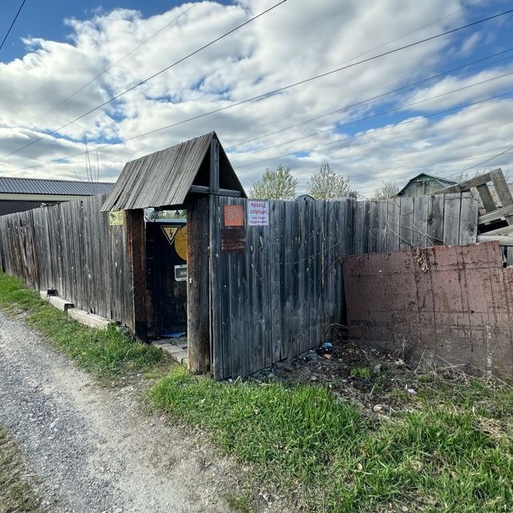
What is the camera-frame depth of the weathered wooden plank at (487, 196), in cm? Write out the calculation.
Edge pixels: (482, 184), (493, 210)
Physical span across the line of sight ~ 38.3 cm
Span in pixels = sqrt((493 - 482)**2 + (210 - 184)**2) = 28 px
Focal length ~ 320 px
Distance from the camera = focal length * physical span / span in pixels = 320 * 38.3 / 28 = 437.7 cm
